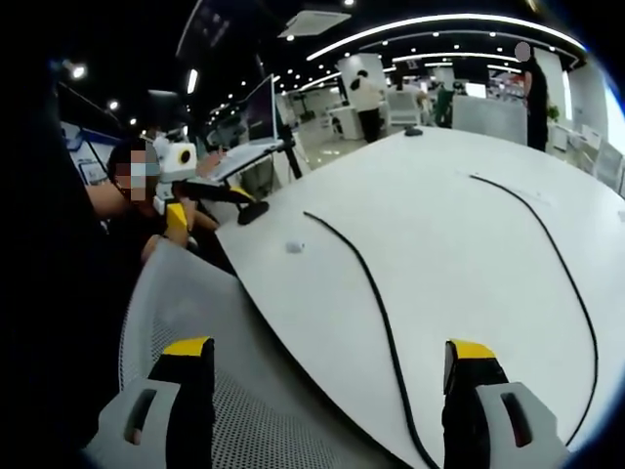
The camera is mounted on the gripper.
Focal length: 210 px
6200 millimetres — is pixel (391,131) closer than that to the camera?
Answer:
yes
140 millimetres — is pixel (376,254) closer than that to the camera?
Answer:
no
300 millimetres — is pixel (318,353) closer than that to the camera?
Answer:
yes
